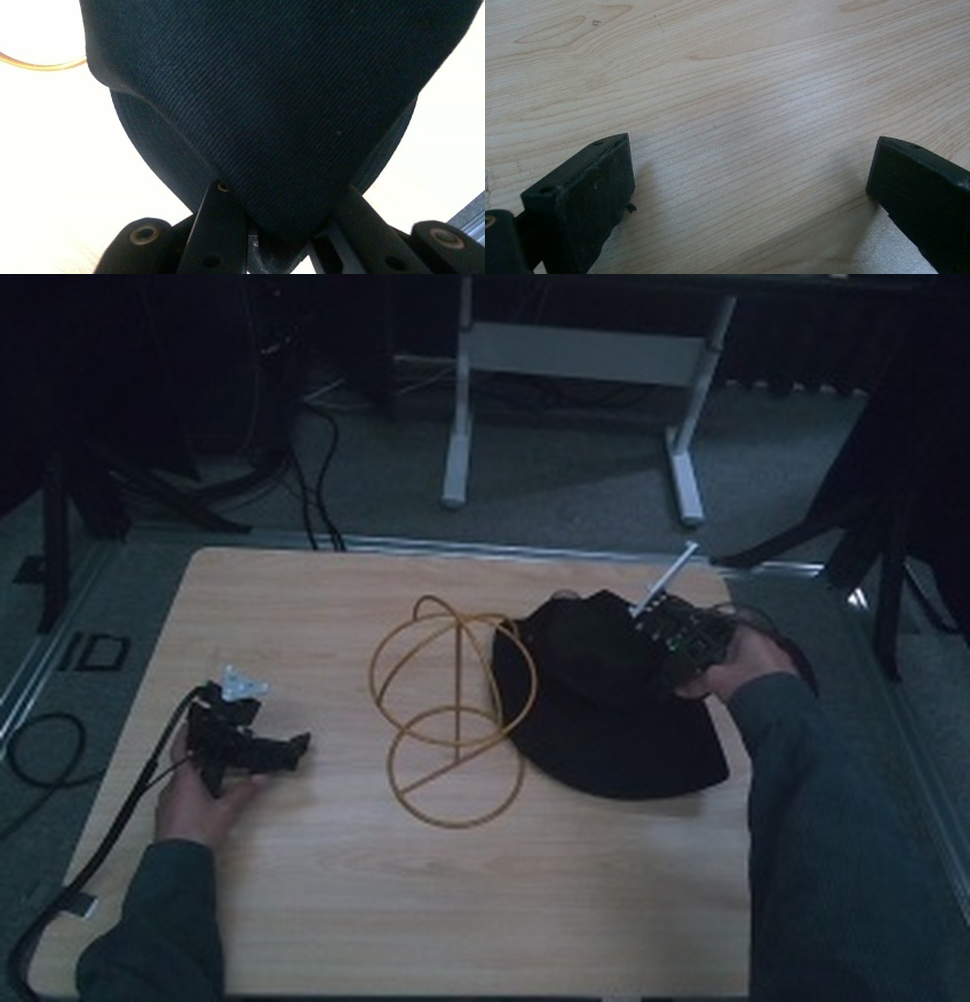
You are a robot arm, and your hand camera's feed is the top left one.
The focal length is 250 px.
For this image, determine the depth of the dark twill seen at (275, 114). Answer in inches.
Around 2.8 inches
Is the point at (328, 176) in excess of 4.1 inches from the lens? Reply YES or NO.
NO
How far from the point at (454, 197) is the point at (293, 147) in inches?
Around 9.6 inches
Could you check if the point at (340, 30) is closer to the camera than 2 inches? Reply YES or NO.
NO
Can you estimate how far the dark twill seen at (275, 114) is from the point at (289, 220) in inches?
Around 1.2 inches
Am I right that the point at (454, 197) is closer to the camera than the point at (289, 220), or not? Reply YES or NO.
NO
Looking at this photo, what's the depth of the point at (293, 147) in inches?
Around 2.8 inches
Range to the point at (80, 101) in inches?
Around 8.5 inches
